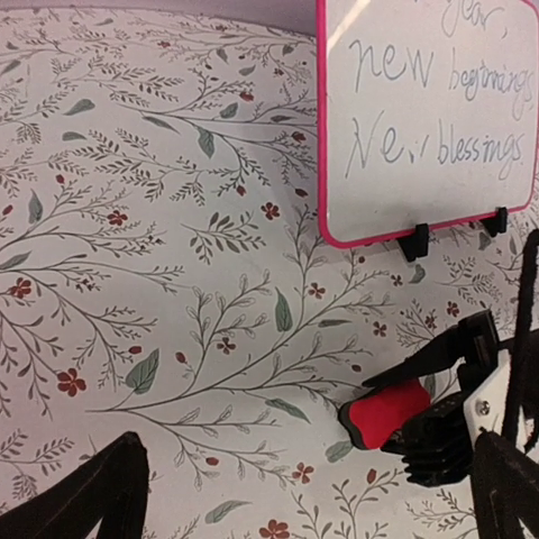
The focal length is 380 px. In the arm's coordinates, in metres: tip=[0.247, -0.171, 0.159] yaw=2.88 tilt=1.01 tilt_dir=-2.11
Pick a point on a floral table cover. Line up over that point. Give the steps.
Floral table cover: pixel (151, 286)
Where the gripper would land: (213, 454)
Offset right in the image ~ -0.053 m
Offset up in the image ~ 0.109 m
Image right, in the arm's axes = (cos(yaw), sin(yaw)) = (cos(2.88), sin(2.88)) = (-0.966, 0.259)
Image up, in the arm's axes = (-sin(yaw), cos(yaw)) = (-0.259, -0.966)
Move = offset right * image right + offset up * image up = -0.053 * (-0.966, 0.259) + 0.109 * (-0.259, -0.966) = (0.023, -0.119) m
Goal = tip + move = (0.247, -0.171) + (0.023, -0.119) = (0.270, -0.290) m
Distance to move = sqrt(0.023**2 + (-0.119)**2) = 0.121 m
Already lined up (within 0.02 m)? 0.121 >= 0.02, so no
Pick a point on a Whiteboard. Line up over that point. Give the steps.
Whiteboard: pixel (430, 83)
Where the gripper would land: (213, 454)
Offset right in the image ~ 0.132 m
Offset up in the image ~ 0.287 m
Image right, in the arm's axes = (cos(yaw), sin(yaw)) = (cos(2.88), sin(2.88)) = (-0.966, 0.259)
Image up, in the arm's axes = (-sin(yaw), cos(yaw)) = (-0.259, -0.966)
Move = offset right * image right + offset up * image up = 0.132 * (-0.966, 0.259) + 0.287 * (-0.259, -0.966) = (-0.202, -0.243) m
Goal = tip + move = (0.247, -0.171) + (-0.202, -0.243) = (0.045, -0.414) m
Distance to move = sqrt((-0.202)**2 + (-0.243)**2) = 0.316 m
Already lined up (within 0.02 m)? 0.316 >= 0.02, so no
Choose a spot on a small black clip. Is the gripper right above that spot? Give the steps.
Small black clip: pixel (416, 244)
Where the gripper would land: (213, 454)
Offset right in the image ~ 0.164 m
Offset up in the image ~ 0.181 m
Image right, in the arm's axes = (cos(yaw), sin(yaw)) = (cos(2.88), sin(2.88)) = (-0.966, 0.259)
Image up, in the arm's axes = (-sin(yaw), cos(yaw)) = (-0.259, -0.966)
Move = offset right * image right + offset up * image up = 0.164 * (-0.966, 0.259) + 0.181 * (-0.259, -0.966) = (-0.205, -0.132) m
Goal = tip + move = (0.247, -0.171) + (-0.205, -0.132) = (0.042, -0.303) m
Distance to move = sqrt((-0.205)**2 + (-0.132)**2) = 0.244 m
Lined up (within 0.02 m)? 0.244 >= 0.02, so no
